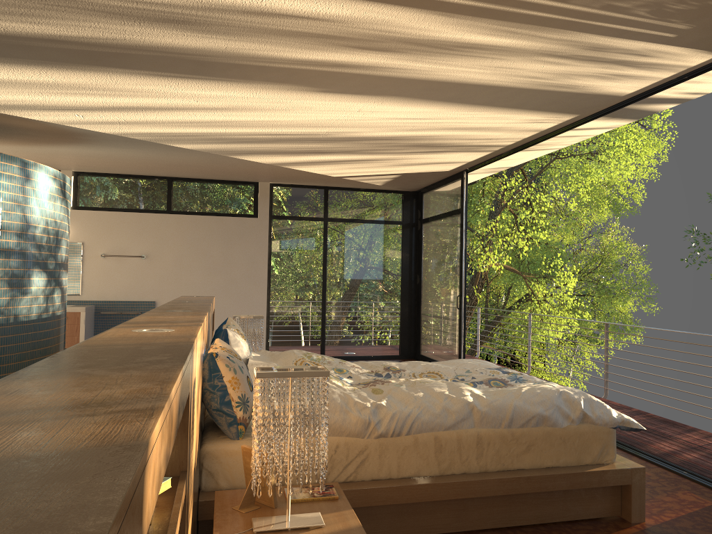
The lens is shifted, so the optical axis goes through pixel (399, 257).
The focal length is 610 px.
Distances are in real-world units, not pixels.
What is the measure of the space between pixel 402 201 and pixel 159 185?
3.37 metres

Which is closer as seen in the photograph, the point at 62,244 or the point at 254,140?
the point at 62,244

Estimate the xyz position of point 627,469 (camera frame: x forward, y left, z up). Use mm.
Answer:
(3003, -1116, -1035)

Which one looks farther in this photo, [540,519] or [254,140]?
[254,140]

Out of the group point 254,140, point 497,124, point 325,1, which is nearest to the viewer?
point 325,1

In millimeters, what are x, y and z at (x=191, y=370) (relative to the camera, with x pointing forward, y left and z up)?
(1684, 569, -308)

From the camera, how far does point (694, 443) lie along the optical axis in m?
4.52

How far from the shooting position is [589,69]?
11.2ft

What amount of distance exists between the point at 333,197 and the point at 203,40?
6571 millimetres

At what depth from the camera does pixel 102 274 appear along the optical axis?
7.87 m

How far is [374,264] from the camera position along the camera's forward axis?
897 cm

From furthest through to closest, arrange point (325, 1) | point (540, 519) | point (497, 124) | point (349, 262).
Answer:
point (349, 262) > point (497, 124) > point (540, 519) > point (325, 1)

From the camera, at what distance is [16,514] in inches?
19.4

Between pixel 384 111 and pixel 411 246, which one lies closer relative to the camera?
pixel 384 111

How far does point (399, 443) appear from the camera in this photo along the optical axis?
110 inches

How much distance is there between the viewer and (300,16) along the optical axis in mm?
2158

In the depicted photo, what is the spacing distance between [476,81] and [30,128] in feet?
8.11

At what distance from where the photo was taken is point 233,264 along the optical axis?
8.32 m

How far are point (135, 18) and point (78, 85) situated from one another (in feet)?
2.48

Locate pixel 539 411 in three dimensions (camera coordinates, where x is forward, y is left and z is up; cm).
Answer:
(301, -69, -75)

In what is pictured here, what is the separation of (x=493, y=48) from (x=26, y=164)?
2.34m

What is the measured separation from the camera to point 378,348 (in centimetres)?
894

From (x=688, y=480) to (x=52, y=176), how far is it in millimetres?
4013
